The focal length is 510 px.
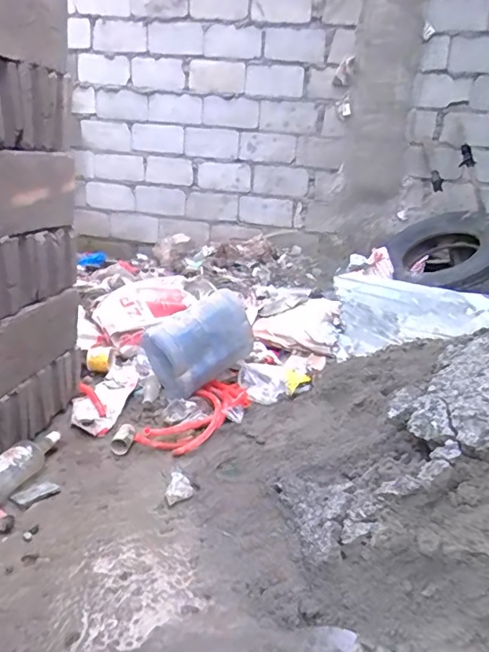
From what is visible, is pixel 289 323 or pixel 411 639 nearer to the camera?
pixel 411 639

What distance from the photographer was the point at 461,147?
2563 mm

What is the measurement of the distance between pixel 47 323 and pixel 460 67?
2.274 metres

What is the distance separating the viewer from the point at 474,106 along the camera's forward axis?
8.022ft

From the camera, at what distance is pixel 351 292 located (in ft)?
7.108

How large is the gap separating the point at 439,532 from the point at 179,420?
84.5 cm

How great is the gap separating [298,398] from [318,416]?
0.129m

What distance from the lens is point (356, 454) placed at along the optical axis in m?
1.235

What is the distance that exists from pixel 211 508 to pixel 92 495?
299 millimetres

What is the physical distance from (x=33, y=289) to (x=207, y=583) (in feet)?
2.712

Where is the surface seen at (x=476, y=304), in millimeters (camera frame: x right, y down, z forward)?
(988, -94, 2156)

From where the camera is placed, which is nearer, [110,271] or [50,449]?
[50,449]

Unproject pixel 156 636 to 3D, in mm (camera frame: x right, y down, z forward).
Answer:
(-158, 556, 905)

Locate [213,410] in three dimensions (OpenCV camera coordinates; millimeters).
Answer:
(-96, 264, 1574)

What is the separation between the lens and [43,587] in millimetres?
1000

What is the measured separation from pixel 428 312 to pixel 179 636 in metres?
1.595

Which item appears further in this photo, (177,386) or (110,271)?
(110,271)

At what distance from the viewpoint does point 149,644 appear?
89.0 centimetres

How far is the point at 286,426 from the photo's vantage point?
144.3cm

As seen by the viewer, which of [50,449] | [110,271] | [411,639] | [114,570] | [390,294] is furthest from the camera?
[110,271]

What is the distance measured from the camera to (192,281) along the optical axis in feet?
7.484

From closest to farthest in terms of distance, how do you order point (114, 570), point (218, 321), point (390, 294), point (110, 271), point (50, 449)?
1. point (114, 570)
2. point (50, 449)
3. point (218, 321)
4. point (390, 294)
5. point (110, 271)

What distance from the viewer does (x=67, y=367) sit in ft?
5.047
